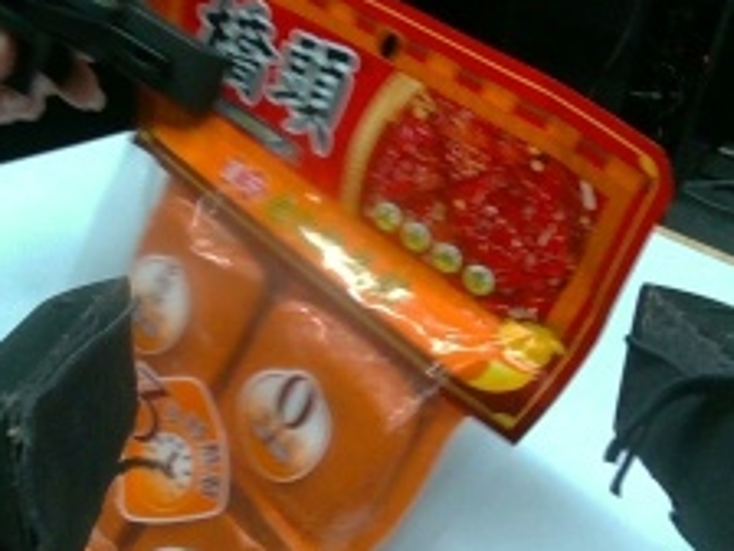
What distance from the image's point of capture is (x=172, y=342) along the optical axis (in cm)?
24.4

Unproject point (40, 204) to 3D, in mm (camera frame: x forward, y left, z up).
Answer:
(530, 252, 54)

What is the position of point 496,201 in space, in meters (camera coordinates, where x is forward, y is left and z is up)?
(0.203, -0.035, 0.020)

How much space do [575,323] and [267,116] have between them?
0.121 m

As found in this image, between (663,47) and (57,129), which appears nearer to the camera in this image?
(57,129)

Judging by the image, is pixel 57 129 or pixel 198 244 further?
pixel 57 129

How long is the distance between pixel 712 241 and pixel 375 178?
1807 millimetres

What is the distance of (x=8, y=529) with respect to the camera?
0.216ft

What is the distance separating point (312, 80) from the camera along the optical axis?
0.228m

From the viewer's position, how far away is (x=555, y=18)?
1.524m

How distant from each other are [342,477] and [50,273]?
325mm

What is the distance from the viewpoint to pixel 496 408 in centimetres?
19.3

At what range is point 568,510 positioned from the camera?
0.326m

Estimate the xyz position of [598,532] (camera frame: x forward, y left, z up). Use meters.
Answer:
(0.316, -0.100, -0.112)

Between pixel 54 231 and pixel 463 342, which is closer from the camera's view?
pixel 463 342

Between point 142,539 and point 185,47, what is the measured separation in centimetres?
16.9

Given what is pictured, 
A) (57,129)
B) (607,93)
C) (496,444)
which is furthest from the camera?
(607,93)

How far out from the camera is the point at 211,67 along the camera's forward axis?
245 millimetres

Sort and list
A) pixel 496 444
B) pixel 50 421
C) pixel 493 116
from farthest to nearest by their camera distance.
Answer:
pixel 496 444
pixel 493 116
pixel 50 421

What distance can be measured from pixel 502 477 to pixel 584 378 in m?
0.092

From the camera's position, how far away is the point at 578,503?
329mm

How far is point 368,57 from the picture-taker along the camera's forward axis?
0.216 m

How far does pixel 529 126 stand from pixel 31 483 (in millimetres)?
160
